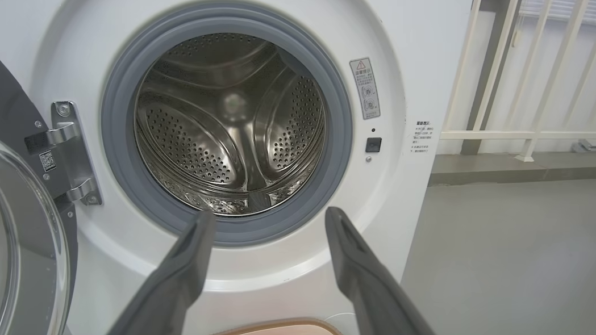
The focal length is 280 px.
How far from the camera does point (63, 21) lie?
0.923 feet

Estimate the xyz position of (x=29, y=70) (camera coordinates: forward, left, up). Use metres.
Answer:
(0.281, 0.296, 0.109)

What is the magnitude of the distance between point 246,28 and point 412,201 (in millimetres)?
333

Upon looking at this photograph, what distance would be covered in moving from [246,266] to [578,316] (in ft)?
3.153

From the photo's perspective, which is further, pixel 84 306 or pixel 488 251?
pixel 488 251

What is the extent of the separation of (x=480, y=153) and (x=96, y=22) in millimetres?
1666

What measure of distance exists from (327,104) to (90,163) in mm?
325

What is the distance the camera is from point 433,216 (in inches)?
45.76

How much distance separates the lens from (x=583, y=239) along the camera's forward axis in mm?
1142

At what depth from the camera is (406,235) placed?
0.446 m

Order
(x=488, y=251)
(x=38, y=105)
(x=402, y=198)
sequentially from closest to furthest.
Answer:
(x=38, y=105), (x=402, y=198), (x=488, y=251)

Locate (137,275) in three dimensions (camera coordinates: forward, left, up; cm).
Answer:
(40.0, 25.0, -16.9)

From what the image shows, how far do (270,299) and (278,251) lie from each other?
9.8cm

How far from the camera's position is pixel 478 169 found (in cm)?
139.9

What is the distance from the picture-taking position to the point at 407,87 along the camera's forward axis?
36.8 cm

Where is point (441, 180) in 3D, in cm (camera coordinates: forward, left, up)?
(131.5, -66.5, -6.1)

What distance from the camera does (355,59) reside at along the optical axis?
0.362 meters

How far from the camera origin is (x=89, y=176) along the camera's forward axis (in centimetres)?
34.4

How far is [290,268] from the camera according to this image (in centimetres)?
47.1

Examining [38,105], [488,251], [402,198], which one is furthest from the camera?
[488,251]

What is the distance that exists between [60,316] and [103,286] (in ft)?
0.612

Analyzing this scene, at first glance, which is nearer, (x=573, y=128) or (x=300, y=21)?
(x=300, y=21)

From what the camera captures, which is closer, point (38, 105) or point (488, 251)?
point (38, 105)
